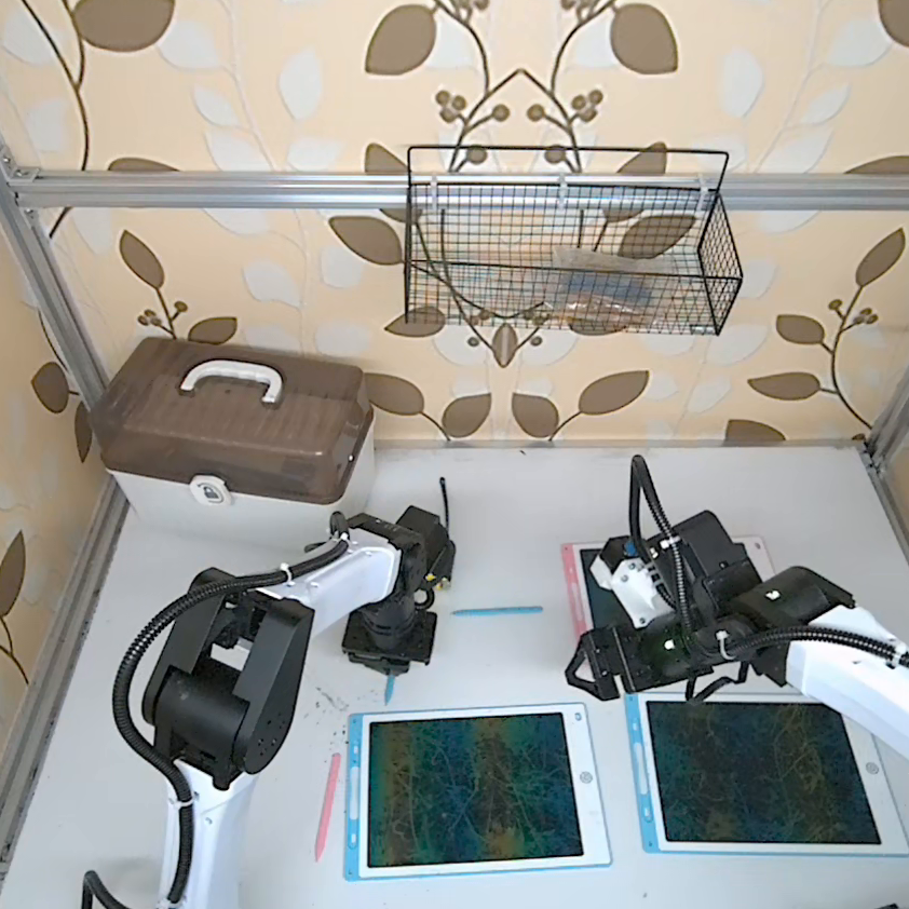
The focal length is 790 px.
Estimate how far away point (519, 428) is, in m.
1.246
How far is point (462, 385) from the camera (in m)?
1.180
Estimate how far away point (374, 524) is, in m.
0.776
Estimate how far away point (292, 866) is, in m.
0.873
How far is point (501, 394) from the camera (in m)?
1.195
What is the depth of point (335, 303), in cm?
106.6
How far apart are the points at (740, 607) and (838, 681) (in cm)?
8.5
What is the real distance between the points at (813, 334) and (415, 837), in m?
0.850
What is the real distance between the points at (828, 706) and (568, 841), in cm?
38.5
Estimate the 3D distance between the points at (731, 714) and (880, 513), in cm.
42.7
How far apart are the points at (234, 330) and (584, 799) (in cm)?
76.5
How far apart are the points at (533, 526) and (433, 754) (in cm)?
37.8
